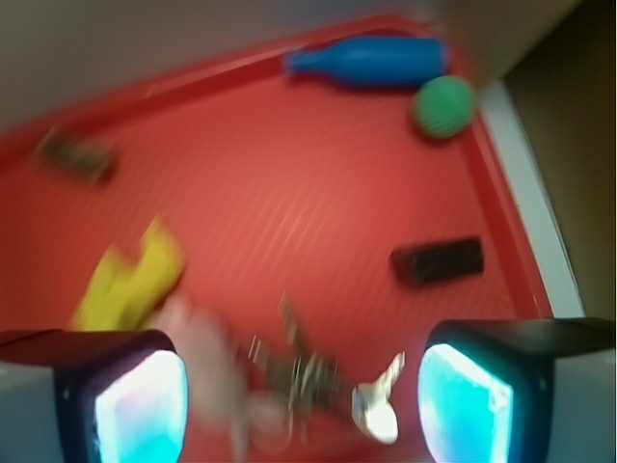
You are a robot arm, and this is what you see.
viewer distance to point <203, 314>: 22 centimetres.
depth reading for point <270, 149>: 23 centimetres.
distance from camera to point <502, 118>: 23 centimetres.
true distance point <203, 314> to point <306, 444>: 11 centimetres.
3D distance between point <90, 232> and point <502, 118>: 32 centimetres.
